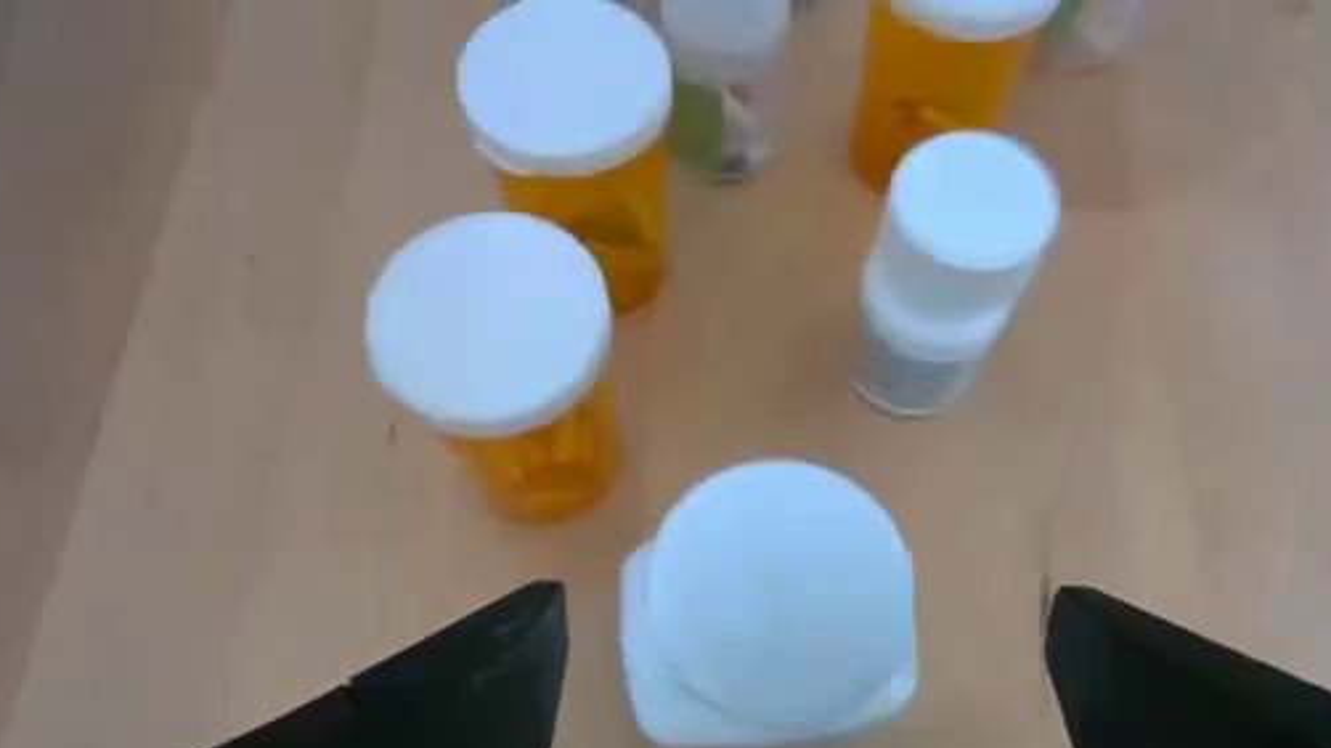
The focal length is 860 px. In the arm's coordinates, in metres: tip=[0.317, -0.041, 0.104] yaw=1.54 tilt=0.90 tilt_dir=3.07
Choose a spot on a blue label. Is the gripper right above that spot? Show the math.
Blue label: pixel (770, 603)
Going straight down, the gripper lands at: (789, 693)
Gap right in the image ≈ -0.002 m
Gap up in the image ≈ 0.014 m
Image right, in the arm's axes = (cos(yaw), sin(yaw)) = (cos(1.54), sin(1.54)) = (0.031, 1.000)
Image up, in the arm's axes = (-sin(yaw), cos(yaw)) = (-1.000, 0.031)
Move = gap right · image right + gap up · image up = -0.002 · (0.031, 1.000) + 0.014 · (-1.000, 0.031) = (-0.014, -0.002) m
Target = tip + move = (0.317, -0.041) + (-0.014, -0.002) = (0.303, -0.043) m
Distance to move = √((-0.014)² + (-0.002)²) = 0.014 m
Lined up (within 0.02 m)? 0.014 < 0.02, so yes
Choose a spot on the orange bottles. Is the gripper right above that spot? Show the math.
Orange bottles: pixel (497, 359)
Going straight down, the gripper lands at: (789, 693)
Gap right in the image ≈ -0.054 m
Gap up in the image ≈ 0.067 m
Image right, in the arm's axes = (cos(yaw), sin(yaw)) = (cos(1.54), sin(1.54)) = (0.031, 1.000)
Image up, in the arm's axes = (-sin(yaw), cos(yaw)) = (-1.000, 0.031)
Move = gap right · image right + gap up · image up = -0.054 · (0.031, 1.000) + 0.067 · (-1.000, 0.031) = (-0.069, -0.052) m
Target = tip + move = (0.317, -0.041) + (-0.069, -0.052) = (0.248, -0.093) m
Distance to move = √((-0.069)² + (-0.052)²) = 0.086 m
Lined up (within 0.02 m)? 0.086 ≥ 0.02, so no
